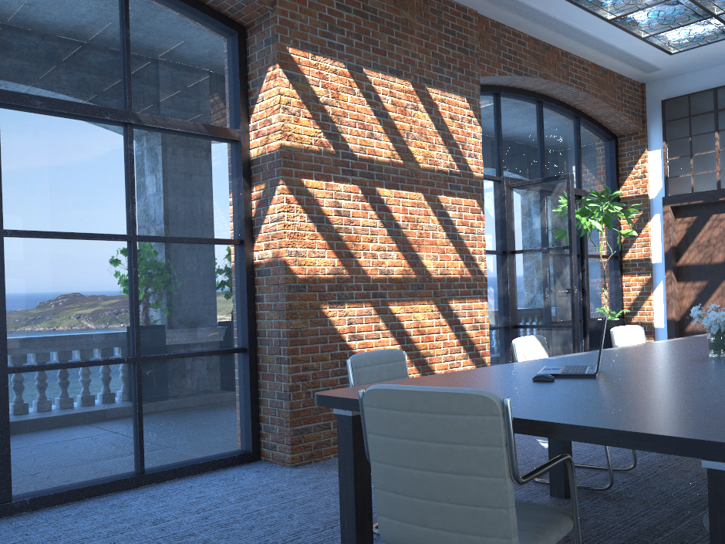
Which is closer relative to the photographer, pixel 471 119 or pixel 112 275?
pixel 112 275

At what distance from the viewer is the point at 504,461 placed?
201 centimetres

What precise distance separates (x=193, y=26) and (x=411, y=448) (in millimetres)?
4097

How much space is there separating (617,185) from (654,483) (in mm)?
6025

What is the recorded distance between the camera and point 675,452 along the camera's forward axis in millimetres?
1784

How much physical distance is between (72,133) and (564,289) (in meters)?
4.95

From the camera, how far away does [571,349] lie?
23.3 feet

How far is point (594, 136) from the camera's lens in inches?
362

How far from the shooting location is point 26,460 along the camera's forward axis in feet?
13.8

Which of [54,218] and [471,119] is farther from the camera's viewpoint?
[471,119]

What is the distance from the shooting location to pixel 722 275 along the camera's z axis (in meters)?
8.54

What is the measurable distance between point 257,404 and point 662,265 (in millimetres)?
6214

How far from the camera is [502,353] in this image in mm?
7558

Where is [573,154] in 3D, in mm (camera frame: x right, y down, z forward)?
(2712, -1504, 8806)

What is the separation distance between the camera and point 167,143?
4.98 meters

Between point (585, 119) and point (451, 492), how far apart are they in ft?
25.4

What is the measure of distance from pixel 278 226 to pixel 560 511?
10.4 ft

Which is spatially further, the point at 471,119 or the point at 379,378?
the point at 471,119

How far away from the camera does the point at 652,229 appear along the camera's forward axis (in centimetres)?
914

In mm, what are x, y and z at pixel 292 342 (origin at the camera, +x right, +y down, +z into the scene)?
(-514, 518, 5025)

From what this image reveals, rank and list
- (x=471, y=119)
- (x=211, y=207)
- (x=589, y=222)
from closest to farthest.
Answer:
(x=211, y=207) < (x=471, y=119) < (x=589, y=222)

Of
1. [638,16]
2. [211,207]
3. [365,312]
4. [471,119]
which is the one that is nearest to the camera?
[211,207]

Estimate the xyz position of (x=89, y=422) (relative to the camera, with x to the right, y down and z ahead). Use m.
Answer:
(-1.79, 0.99, 4.47)
